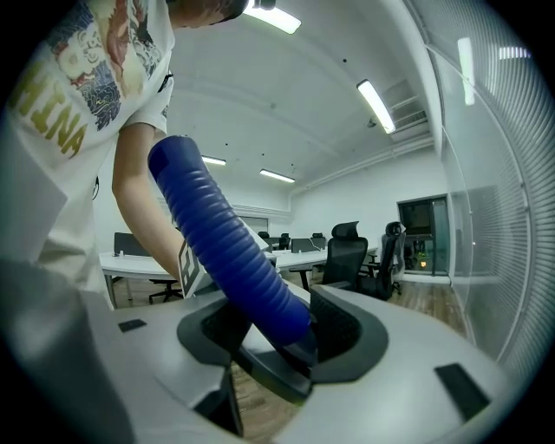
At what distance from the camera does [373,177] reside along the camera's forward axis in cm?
300.0

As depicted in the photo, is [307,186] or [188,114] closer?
[188,114]

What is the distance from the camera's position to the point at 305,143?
3.29m

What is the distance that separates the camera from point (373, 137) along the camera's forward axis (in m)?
2.68

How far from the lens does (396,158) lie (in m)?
2.45

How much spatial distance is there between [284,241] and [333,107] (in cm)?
434.2

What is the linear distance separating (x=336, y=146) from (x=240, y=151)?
2.80m

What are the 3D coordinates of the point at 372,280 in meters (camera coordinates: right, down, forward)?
(1.079, 0.696, 1.286)

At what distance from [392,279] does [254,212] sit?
445.6cm

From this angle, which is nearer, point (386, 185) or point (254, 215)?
point (386, 185)

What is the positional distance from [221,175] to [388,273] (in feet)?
16.21

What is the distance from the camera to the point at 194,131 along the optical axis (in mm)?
2540

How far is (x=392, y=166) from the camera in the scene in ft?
8.40

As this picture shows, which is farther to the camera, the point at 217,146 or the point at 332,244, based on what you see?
the point at 217,146

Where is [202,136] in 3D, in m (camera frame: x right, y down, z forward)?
(-2.057, -2.231, 2.767)

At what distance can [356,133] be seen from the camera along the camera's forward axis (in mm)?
2719

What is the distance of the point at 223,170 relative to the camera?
419.6 cm

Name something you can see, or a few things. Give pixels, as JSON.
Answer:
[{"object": "blue grip", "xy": [230, 252]}]
